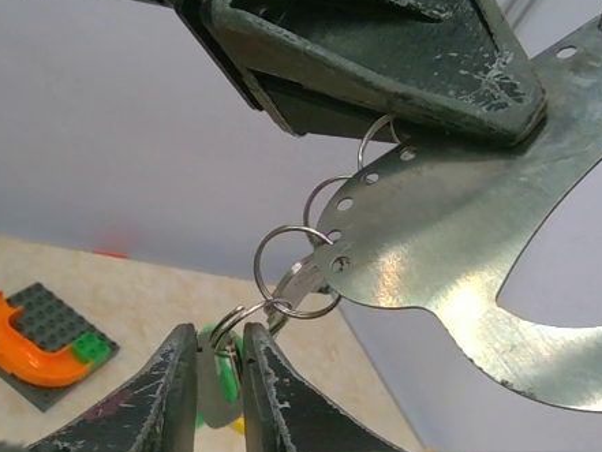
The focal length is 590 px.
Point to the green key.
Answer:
(215,388)

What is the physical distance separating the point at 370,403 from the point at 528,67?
2.486 ft

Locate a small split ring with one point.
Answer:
(290, 271)

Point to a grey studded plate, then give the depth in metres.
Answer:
(55, 314), 0.619 metres

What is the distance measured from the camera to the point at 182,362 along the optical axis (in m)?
0.113

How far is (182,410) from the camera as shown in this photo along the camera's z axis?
9.4 cm

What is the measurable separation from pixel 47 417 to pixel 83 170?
342mm

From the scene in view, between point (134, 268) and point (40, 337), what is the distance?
0.749 feet

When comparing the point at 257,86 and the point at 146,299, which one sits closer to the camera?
the point at 257,86

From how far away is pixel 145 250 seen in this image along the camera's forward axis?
0.875 meters

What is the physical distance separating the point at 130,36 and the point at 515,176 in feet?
2.088

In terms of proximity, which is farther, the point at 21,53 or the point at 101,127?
the point at 101,127

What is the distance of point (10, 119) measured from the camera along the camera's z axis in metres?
0.677

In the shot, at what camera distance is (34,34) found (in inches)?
24.93

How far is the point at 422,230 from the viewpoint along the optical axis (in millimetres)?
132

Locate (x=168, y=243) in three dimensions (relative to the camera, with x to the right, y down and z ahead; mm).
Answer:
(-202, 27, 882)

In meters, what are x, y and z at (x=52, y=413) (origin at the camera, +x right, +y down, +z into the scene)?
(-0.239, 0.180, 0.537)

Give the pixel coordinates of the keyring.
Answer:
(325, 239)

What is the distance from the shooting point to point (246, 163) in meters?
0.851

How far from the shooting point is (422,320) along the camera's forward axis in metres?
0.896

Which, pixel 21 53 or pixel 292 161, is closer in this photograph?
pixel 21 53
